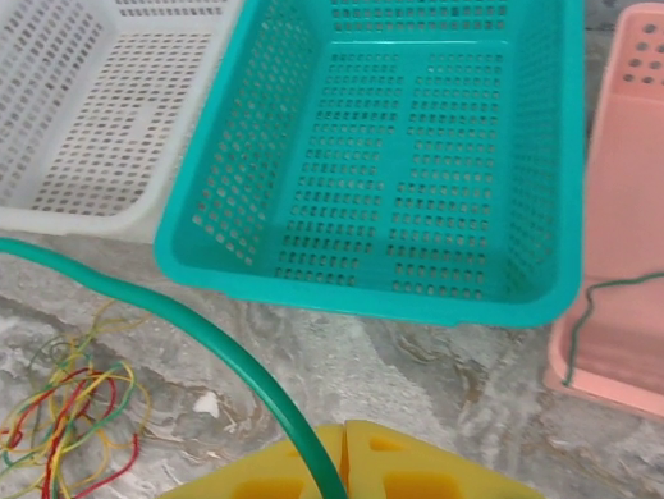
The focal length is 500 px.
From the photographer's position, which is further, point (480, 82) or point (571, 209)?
point (480, 82)

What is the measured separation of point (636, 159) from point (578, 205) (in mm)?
164

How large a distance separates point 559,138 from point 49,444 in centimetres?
42.9

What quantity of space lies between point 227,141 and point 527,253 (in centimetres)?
23.2

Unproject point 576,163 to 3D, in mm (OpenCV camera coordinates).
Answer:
(146, -52, 296)

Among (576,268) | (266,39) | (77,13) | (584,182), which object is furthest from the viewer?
(77,13)

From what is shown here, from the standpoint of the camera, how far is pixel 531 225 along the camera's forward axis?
334 millimetres

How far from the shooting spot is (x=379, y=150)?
0.452m

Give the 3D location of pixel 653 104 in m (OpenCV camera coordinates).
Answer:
(0.271, -0.123, 0.416)

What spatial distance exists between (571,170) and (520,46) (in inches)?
8.51

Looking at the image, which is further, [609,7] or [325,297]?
[609,7]

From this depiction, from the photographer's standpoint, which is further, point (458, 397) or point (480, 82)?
point (480, 82)

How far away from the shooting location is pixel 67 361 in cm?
42.4

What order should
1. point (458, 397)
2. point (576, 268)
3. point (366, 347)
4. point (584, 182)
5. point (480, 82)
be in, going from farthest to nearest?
point (480, 82) → point (366, 347) → point (458, 397) → point (584, 182) → point (576, 268)

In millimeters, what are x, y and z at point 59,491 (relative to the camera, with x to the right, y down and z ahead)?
(-203, 181, 369)

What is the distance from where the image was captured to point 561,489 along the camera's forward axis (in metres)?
0.313

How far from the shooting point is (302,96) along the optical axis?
484mm

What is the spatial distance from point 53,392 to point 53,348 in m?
0.040

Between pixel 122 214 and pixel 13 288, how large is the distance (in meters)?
0.208

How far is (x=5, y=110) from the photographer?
494mm

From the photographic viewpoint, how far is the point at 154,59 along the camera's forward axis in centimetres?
56.6

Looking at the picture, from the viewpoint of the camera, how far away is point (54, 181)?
1.684 feet

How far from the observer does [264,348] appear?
15.53 inches
